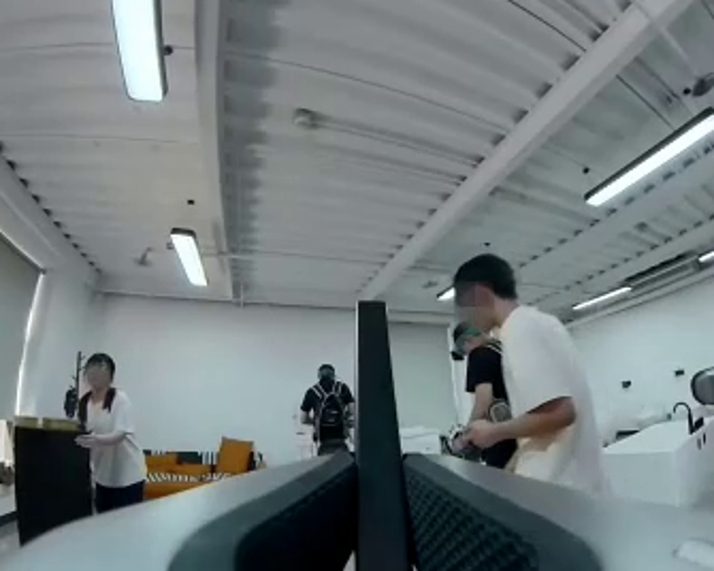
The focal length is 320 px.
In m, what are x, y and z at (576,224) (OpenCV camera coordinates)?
(2.359, -0.686, 3.036)

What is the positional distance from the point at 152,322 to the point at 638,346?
758.7cm

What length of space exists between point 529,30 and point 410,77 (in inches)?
26.99

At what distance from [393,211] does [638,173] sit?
6.484 feet

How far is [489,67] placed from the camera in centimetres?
152.1

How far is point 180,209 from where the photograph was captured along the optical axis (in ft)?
8.54

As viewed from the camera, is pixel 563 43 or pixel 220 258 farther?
pixel 220 258

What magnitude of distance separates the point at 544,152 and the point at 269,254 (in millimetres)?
2758

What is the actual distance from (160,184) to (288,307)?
267.8 cm

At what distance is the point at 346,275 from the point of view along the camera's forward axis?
13.268ft

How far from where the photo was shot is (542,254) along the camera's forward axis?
368.0 cm

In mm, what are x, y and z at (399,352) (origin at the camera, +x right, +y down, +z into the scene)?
(679, 1073, 5021)

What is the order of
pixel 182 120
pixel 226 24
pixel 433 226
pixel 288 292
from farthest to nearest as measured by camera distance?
pixel 288 292, pixel 433 226, pixel 182 120, pixel 226 24

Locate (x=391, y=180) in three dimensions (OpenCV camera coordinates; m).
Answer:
(0.260, -0.823, 2.433)

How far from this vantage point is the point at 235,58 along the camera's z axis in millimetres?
1450

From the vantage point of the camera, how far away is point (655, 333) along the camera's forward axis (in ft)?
13.36

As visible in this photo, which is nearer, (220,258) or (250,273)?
(220,258)

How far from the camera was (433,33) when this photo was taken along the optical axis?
136.6 cm

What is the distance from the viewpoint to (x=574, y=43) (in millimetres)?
1308

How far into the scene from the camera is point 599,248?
11.604 feet

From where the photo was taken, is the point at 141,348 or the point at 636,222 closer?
the point at 636,222

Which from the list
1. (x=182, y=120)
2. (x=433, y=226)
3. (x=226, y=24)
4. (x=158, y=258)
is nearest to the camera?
(x=226, y=24)

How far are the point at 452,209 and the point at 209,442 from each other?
385.6 centimetres
